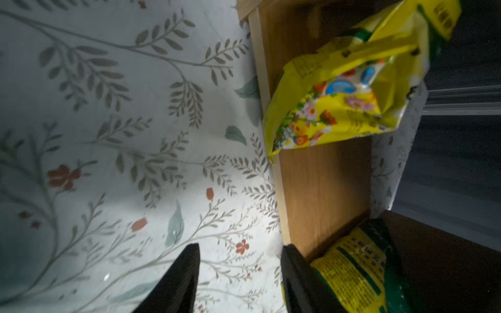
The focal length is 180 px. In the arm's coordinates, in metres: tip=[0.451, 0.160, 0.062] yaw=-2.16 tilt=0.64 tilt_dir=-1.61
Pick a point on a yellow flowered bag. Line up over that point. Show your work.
Yellow flowered bag: at (333, 109)
Spot straight below the gripper: (208, 212)
Gap right in the image ~ 0.050 m
Gap up in the image ~ 0.073 m
Image right, in the arm's axes = (cos(yaw), sin(yaw)) = (cos(-2.16), sin(-2.16)) = (-0.556, -0.831)
Image up, in the arm's axes = (-sin(yaw), cos(yaw)) = (0.831, -0.556)
Move = gap right * image right + gap up * image up = 0.050 * (-0.556, -0.831) + 0.073 * (0.831, -0.556) = (0.033, -0.082) m
Target = tip + move = (0.451, 0.160) + (0.033, -0.082) = (0.484, 0.078) m
Distance to move = sqrt(0.033**2 + (-0.082)**2) = 0.088 m
Already lined up (within 0.02 m)? 0.088 >= 0.02, so no
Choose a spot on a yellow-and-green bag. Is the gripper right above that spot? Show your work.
Yellow-and-green bag: at (352, 271)
Spot straight below the gripper: (208, 212)
Gap right in the image ~ 0.130 m
Gap up in the image ~ -0.069 m
Image right, in the arm's axes = (cos(yaw), sin(yaw)) = (cos(-2.16), sin(-2.16)) = (-0.556, -0.831)
Image up, in the arm's axes = (-sin(yaw), cos(yaw)) = (0.831, -0.556)
Move = gap right * image right + gap up * image up = 0.130 * (-0.556, -0.831) + (-0.069) * (0.831, -0.556) = (-0.130, -0.070) m
Target = tip + move = (0.451, 0.160) + (-0.130, -0.070) = (0.321, 0.090) m
Distance to move = sqrt((-0.130)**2 + (-0.070)**2) = 0.148 m
Lined up (within 0.02 m)? 0.148 >= 0.02, so no
